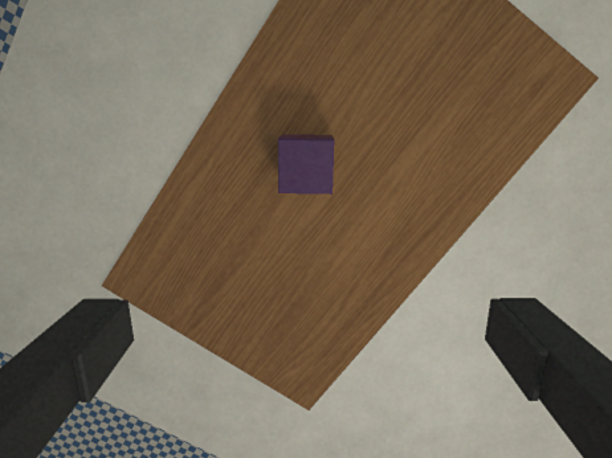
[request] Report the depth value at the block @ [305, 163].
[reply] Approximately 348 mm.
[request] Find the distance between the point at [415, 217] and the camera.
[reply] Depth: 415 mm.
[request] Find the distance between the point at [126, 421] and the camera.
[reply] Close to 1481 mm.
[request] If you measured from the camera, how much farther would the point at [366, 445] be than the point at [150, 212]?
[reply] Around 99 mm, I think.
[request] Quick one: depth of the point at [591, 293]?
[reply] The depth is 441 mm.
